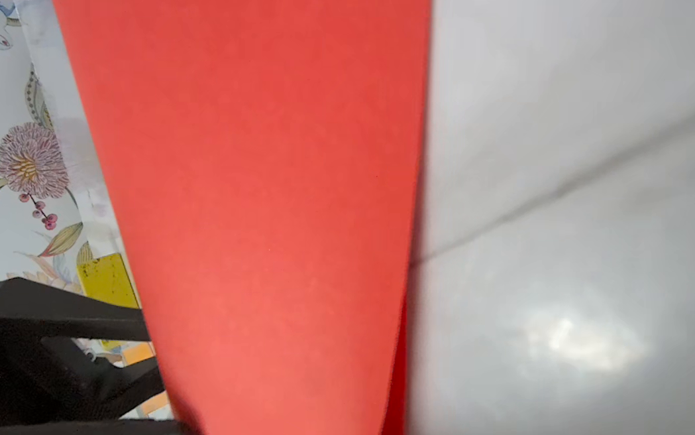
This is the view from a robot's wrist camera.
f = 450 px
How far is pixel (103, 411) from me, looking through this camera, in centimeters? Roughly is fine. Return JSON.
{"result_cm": 17}
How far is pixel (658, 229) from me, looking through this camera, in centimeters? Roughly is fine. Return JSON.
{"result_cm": 4}
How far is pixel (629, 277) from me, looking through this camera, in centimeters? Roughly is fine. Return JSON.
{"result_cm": 4}
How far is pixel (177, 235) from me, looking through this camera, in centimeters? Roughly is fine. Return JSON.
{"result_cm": 10}
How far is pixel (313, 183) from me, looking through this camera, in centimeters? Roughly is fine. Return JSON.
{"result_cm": 7}
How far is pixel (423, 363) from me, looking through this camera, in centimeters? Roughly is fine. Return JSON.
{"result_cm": 7}
